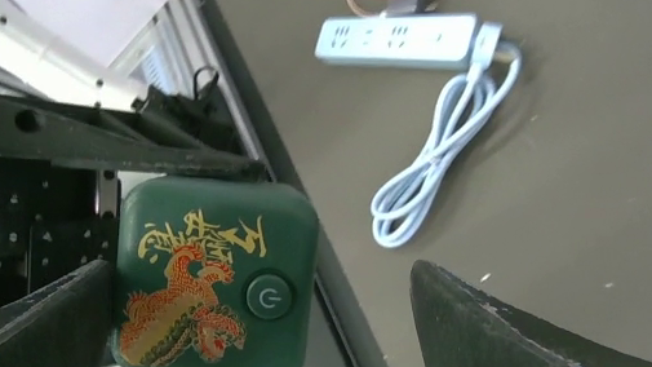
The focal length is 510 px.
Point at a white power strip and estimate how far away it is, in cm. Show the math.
Position in the image: (420, 41)
Endpoints: (398, 17), (398, 66)
Size in the image = 66 - 17 = 49 px
Actual size ≈ 4.9 cm
Depth = focal length · actual size / size in the image = 510 · 4.9 / 49 = 51.0 cm
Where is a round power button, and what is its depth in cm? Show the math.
Position in the image: (267, 293)
Endpoints: (269, 274), (269, 319)
Size in the image = 319 - 274 = 45 px
Actual size ≈ 1.3 cm
Depth = focal length · actual size / size in the image = 510 · 1.3 / 45 = 14.7 cm
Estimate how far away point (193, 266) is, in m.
0.14
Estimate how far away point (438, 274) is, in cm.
12.9
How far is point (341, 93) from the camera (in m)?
0.56
